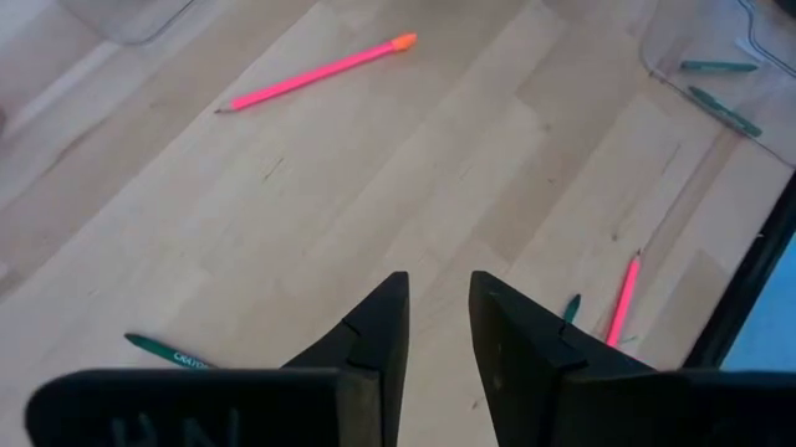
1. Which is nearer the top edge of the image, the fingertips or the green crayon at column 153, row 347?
The fingertips are closer to the top edge than the green crayon at column 153, row 347.
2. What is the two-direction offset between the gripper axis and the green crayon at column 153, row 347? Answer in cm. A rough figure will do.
Move 20 centimetres to the left and 13 centimetres down.
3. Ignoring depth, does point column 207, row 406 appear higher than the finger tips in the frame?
No.
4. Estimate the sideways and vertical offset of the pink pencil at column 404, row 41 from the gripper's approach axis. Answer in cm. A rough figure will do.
The sideways and vertical offset from the gripper's axis to the pink pencil at column 404, row 41 is 1 centimetre to the left and 9 centimetres up.
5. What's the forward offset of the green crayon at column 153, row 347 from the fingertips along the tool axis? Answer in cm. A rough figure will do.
I'd say 15 centimetres.
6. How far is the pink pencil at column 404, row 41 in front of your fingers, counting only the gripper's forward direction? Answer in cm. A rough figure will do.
Still 30 centimetres.
